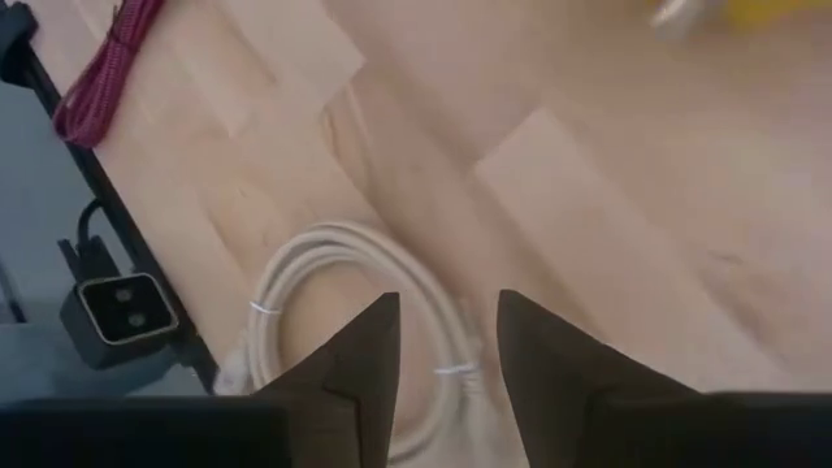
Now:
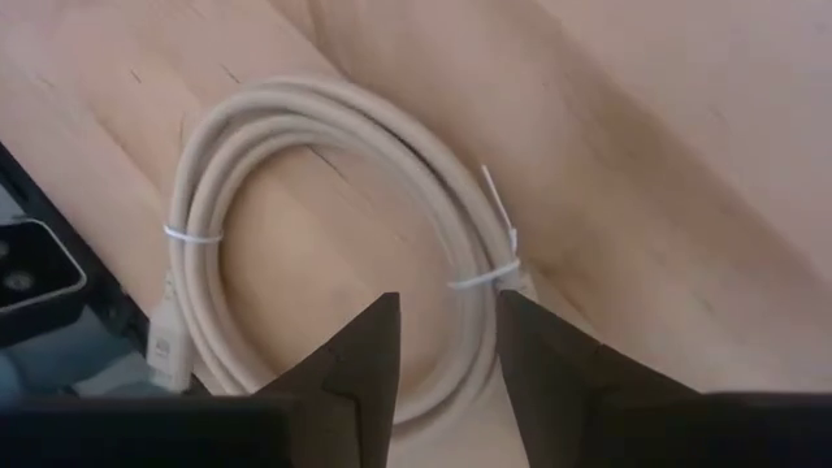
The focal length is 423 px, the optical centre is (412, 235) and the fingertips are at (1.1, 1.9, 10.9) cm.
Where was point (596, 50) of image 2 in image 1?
[535, 239]
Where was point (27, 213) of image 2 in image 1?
[140, 269]
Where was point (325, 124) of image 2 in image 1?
[369, 257]
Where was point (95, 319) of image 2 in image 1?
[172, 353]
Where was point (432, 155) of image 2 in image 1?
[426, 283]
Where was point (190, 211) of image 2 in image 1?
[268, 293]
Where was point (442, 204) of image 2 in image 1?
[429, 314]
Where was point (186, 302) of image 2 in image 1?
[252, 352]
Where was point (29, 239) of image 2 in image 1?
[144, 289]
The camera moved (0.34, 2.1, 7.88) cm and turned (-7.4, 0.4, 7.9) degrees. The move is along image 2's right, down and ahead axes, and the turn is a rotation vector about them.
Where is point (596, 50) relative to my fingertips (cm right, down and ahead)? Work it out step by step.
Same point in image 1: (535, 239)
Lens distortion: small
Corrected for the turn = (535, 239) rotated by (7.4, -0.4, -7.9) degrees = (529, 167)
Parallax in y = 167 - 50 = 117 px
Pixels from centre = 167 - 235 = -68 px
Depth = (focal length * move down - pixels from centre * move ahead) / parallax = (423 * 2.1 - (-68) * 7.88) / 117 = (888.3 - (-535.84)) / 117 = 1424.14 / 117 = 12.2 cm
Right of the camera = (x - centre x) * depth / focal length = (596 - 412) * 12.2 / 423 = 5.3 cm
Down from the camera = (y - centre y) * depth / focal length = (50 - 235) * 12.2 / 423 = -5.3 cm
Offset = (right, down, depth) - fingertips = (5.3, -5.3, 12.2) - (1.1, 1.9, 10.9) = (4.2, -7.2, 1.3) cm
If I closed now, would that point be between the fingertips? no
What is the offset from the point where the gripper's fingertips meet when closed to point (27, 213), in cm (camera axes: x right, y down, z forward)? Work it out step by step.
Same point in image 1: (140, 269)
Lens distortion: small
Corrected for the turn = (140, 269) rotated by (7.4, -0.4, -7.9) degrees = (141, 252)
Parallax in x = 141 - 27 = 114 px
Pixels from centre = 141 - 412 = -271 px
Depth = (focal length * move right - pixels from centre * move ahead) / parallax = (423 * 0.34 - (-271) * 7.88) / 114 = (143.82 - (-2135.48)) / 114 = 2279.3 / 114 = 20.0 cm
Right of the camera ≈ -18.4 cm
Down from the camera ≈ -1.1 cm
Offset = (right, down, depth) - fingertips = (-18.4, -1.1, 20.0) - (1.1, 1.9, 10.9) = (-19.5, -3.0, 9.1) cm
If I closed now, would that point be between the fingertips? no
